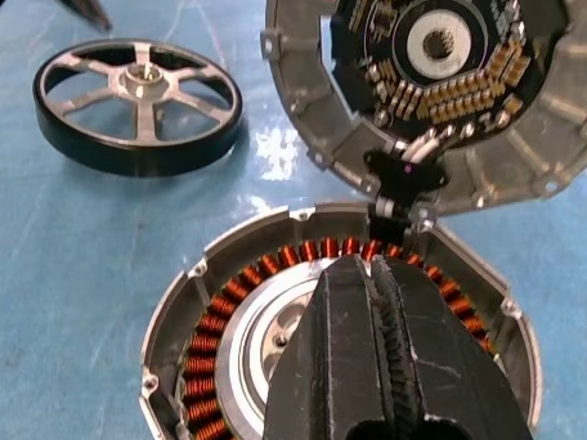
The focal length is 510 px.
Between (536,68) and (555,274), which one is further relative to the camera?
(555,274)

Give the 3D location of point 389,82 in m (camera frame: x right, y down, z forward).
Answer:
(0.026, -0.037, 0.135)

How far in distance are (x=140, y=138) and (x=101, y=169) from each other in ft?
0.065

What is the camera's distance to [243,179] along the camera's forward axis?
21.3cm

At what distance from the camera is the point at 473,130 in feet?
0.429

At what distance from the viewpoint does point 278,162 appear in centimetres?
21.8

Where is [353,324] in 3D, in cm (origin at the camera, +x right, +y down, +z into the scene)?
(0.8, 1.5, 7.0)

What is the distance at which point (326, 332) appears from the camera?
0.227 ft

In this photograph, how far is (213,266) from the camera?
0.485 ft

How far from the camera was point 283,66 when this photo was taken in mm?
143

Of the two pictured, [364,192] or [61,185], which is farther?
[61,185]

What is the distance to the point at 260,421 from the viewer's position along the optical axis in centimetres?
11.8

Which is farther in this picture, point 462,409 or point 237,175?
point 237,175

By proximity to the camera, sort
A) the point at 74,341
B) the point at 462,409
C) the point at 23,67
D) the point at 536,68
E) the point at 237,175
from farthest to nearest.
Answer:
the point at 23,67
the point at 237,175
the point at 74,341
the point at 536,68
the point at 462,409

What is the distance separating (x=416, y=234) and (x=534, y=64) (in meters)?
0.055

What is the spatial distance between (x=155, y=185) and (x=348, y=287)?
154 mm

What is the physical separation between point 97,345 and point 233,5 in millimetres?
237

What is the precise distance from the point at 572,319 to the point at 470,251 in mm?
48

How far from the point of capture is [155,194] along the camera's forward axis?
0.211 metres

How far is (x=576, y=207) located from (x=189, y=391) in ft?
0.496

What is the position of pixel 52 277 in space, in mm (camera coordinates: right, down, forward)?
(-87, 21, 185)

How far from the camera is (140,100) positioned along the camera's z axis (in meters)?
0.213

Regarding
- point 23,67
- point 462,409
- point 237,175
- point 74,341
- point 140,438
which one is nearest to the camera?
point 462,409
